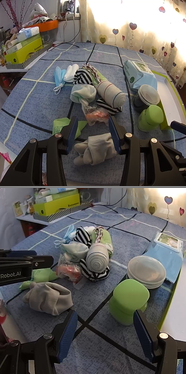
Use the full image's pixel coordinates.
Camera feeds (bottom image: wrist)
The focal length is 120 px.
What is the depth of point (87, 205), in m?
0.650
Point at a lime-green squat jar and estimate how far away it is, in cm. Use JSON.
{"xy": [129, 300], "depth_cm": 15.5}
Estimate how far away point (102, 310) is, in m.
0.209
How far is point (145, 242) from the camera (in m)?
0.348
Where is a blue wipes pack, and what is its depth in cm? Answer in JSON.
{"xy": [165, 253], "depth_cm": 21.9}
